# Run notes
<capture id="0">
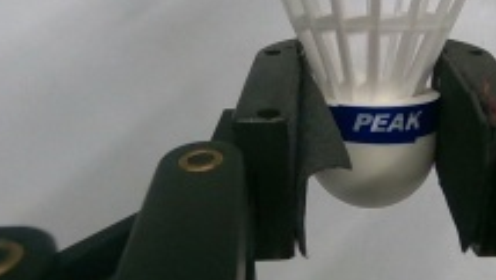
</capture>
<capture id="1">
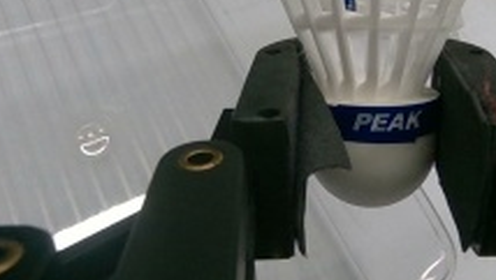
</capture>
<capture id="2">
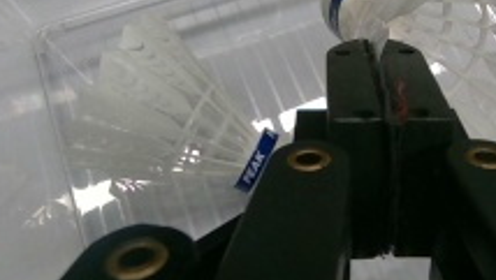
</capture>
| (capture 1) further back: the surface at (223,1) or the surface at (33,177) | the surface at (223,1) |
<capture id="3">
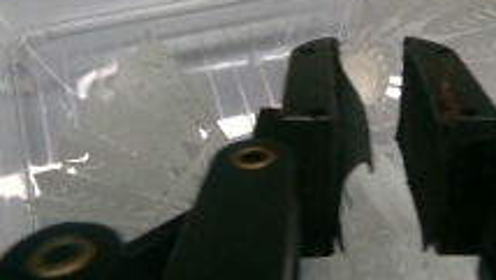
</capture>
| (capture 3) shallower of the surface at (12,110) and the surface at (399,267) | the surface at (399,267) |
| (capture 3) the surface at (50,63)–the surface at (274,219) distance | 0.168 m |
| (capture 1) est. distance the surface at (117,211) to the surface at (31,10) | 0.118 m |
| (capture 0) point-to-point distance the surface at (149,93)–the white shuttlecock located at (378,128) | 0.107 m |
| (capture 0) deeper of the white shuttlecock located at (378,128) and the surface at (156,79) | the surface at (156,79) |
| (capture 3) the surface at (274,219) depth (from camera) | 0.068 m |
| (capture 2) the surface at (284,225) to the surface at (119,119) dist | 0.113 m |
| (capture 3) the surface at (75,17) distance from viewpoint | 0.218 m |
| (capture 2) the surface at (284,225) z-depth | 0.067 m |
